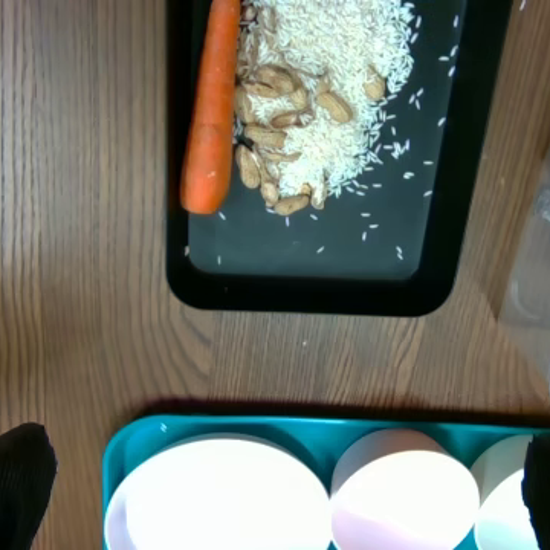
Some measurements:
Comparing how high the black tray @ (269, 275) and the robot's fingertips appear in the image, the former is higher.
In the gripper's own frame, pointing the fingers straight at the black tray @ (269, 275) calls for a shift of 1.6 cm left and 8.4 cm down.
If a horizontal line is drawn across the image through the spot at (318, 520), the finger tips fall above it.
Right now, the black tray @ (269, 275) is 26.3 cm from the gripper tips.
